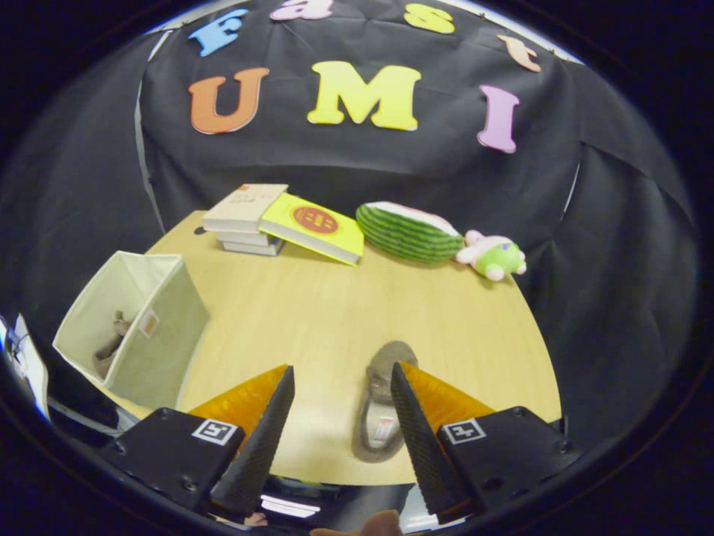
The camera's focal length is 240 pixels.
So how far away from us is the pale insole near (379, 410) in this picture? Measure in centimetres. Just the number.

25.5

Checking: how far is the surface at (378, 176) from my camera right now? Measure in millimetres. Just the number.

733

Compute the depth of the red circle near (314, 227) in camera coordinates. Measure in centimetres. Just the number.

58.6

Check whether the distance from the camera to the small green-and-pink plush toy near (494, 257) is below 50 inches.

yes

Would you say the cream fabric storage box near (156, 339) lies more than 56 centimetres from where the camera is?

no

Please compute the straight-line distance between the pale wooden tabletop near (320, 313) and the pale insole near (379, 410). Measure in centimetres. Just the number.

26.5

